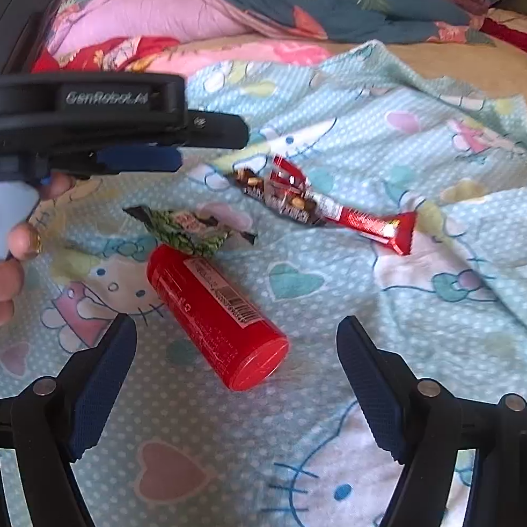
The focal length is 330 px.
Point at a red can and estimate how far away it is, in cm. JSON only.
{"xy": [243, 348], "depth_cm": 12.8}
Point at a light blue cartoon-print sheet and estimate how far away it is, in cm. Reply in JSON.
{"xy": [228, 503], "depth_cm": 9.9}
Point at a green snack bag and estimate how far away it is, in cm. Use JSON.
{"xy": [190, 234], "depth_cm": 17.9}
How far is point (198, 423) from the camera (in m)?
0.129
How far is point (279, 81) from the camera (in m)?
0.326
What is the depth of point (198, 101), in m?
0.359
